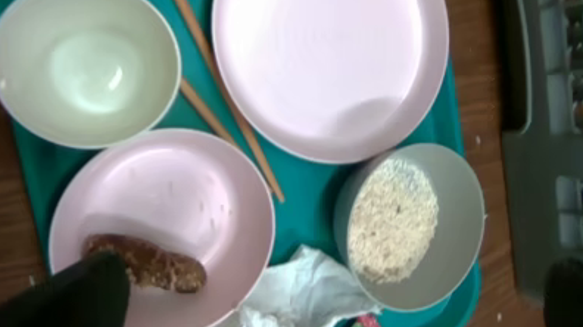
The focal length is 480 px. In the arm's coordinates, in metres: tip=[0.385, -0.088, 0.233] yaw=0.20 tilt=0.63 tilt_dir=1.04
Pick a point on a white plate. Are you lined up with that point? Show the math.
White plate: pixel (331, 16)
Going straight down, the gripper lands at: (180, 157)
Error right in the image ~ 0.108 m
Error up in the image ~ 0.098 m
Image right, in the arm's axes = (cos(yaw), sin(yaw)) = (cos(0.20), sin(0.20)) = (0.980, 0.199)
Image up, in the arm's axes = (-sin(yaw), cos(yaw)) = (-0.199, 0.980)
Move = error right * image right + error up * image up = 0.108 * (0.980, 0.199) + 0.098 * (-0.199, 0.980) = (0.086, 0.118) m
Goal = tip + move = (0.385, -0.088) + (0.086, 0.118) = (0.471, 0.030) m
Distance to move = sqrt(0.086**2 + 0.118**2) = 0.146 m
Lined up (within 0.02 m)? 0.146 >= 0.02, so no
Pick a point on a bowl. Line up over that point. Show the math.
Bowl: pixel (83, 52)
Going straight down, the gripper lands at: (180, 157)
Error right in the image ~ -0.054 m
Error up in the image ~ 0.061 m
Image right, in the arm's axes = (cos(yaw), sin(yaw)) = (cos(0.20), sin(0.20)) = (0.980, 0.199)
Image up, in the arm's axes = (-sin(yaw), cos(yaw)) = (-0.199, 0.980)
Move = error right * image right + error up * image up = -0.054 * (0.980, 0.199) + 0.061 * (-0.199, 0.980) = (-0.065, 0.049) m
Goal = tip + move = (0.385, -0.088) + (-0.065, 0.049) = (0.320, -0.039) m
Distance to move = sqrt((-0.065)**2 + 0.049**2) = 0.081 m
Lined up before moving (within 0.02 m)? 0.081 >= 0.02, so no
